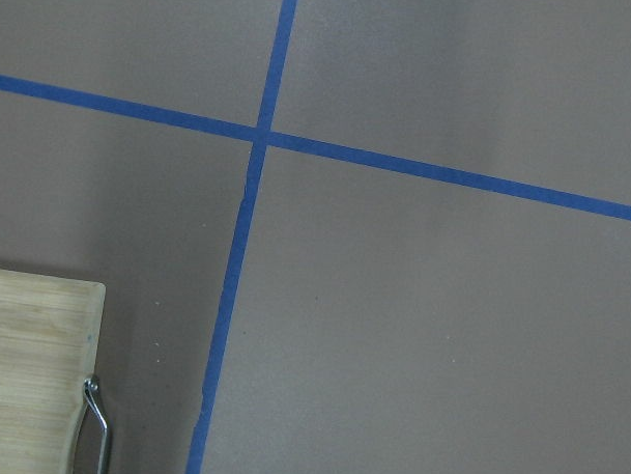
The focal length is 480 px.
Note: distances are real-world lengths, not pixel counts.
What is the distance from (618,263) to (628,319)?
0.139 ft

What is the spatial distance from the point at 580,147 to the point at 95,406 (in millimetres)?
389

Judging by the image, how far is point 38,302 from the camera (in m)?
0.317

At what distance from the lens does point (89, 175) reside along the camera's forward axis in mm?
333

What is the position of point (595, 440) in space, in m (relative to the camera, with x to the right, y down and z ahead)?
(0.208, 0.151, 0.353)

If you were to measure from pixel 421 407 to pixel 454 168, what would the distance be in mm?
175

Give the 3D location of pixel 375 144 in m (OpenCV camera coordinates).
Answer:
(0.043, -0.066, 0.344)

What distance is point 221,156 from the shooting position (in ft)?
1.109

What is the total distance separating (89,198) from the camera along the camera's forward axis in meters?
0.333

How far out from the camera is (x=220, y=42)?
338 mm

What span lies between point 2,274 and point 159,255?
0.100 meters

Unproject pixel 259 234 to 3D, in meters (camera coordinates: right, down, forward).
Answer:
(-0.040, -0.002, 0.340)

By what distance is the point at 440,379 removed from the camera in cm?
34.7

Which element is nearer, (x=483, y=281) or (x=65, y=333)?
(x=65, y=333)

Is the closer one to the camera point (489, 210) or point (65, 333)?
point (65, 333)

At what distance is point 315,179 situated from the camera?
0.342 meters

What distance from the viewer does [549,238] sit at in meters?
0.351

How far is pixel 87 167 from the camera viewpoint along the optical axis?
0.333 metres

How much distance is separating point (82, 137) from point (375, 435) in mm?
296

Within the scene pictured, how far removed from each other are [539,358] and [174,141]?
12.08 inches

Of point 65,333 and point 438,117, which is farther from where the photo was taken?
point 438,117
